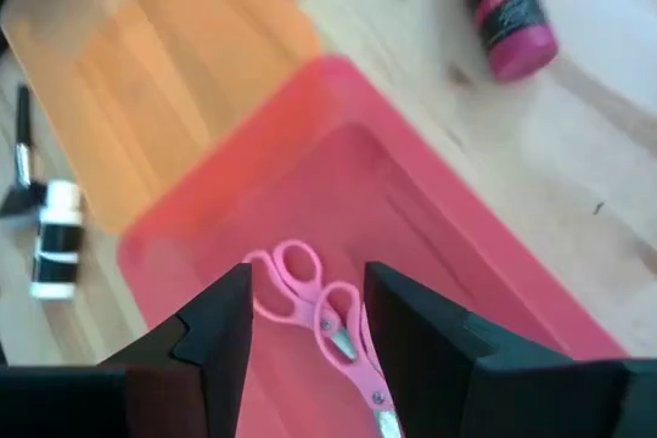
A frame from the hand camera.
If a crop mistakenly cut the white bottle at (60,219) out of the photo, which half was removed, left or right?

left

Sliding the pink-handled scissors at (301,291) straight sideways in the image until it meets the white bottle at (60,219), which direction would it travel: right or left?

left

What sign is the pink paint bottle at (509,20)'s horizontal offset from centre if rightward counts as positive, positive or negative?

positive

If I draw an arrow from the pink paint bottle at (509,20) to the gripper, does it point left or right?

left

